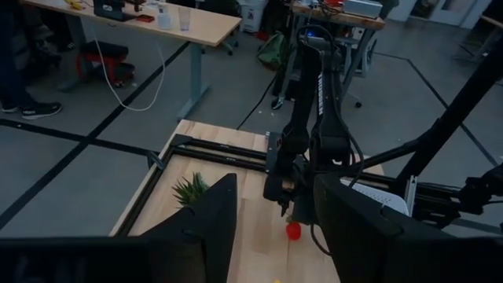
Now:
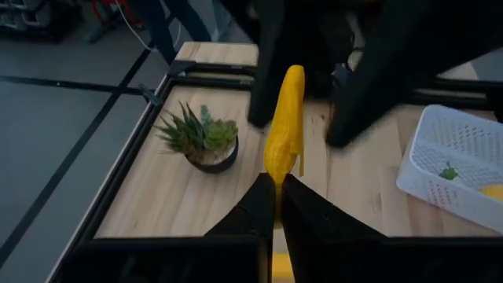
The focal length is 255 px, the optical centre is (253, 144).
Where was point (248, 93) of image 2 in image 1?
[232, 167]
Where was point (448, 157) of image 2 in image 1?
hidden
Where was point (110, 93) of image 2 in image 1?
[77, 142]
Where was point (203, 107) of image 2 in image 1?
[198, 174]
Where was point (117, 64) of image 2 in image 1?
[89, 116]
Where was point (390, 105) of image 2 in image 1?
moved
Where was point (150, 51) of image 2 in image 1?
[124, 108]
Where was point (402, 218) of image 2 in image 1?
hidden
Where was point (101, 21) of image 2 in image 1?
[80, 74]
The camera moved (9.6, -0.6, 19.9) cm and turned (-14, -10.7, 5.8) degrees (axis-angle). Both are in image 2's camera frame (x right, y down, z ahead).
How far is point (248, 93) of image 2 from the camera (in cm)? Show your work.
Same point in image 1: (232, 167)
Lens distortion: small
Corrected for the turn = (232, 167) rotated by (14, 10.7, -5.8) degrees = (279, 104)
Shift in x = 279 - 248 = 31 px
Pixels from centre = 279 - 253 = 26 px
Depth = (focal length · move right - pixels from centre · move ahead) / shift = (255 · 9.6 - 26 · 19.9) / 31 = (2448 - 517.4) / 31 = 1930.6 / 31 = 62.3 cm
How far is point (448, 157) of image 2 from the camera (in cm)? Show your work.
Same point in image 1: hidden, so can't triangulate
Depth ≈ 47.1 cm
